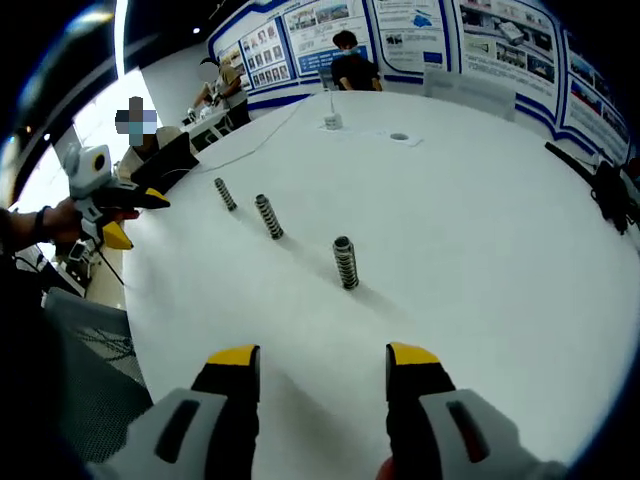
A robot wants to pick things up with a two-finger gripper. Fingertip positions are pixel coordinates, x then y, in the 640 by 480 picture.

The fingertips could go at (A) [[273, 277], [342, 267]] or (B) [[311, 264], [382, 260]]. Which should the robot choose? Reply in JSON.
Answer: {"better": "B", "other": "finger_hits_object"}

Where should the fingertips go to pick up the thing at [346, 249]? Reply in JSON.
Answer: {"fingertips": [[317, 255], [378, 280]]}

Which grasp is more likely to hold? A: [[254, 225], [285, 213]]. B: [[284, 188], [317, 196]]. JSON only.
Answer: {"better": "A", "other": "misses"}

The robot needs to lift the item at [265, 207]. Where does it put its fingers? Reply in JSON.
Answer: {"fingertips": [[255, 226], [283, 211]]}

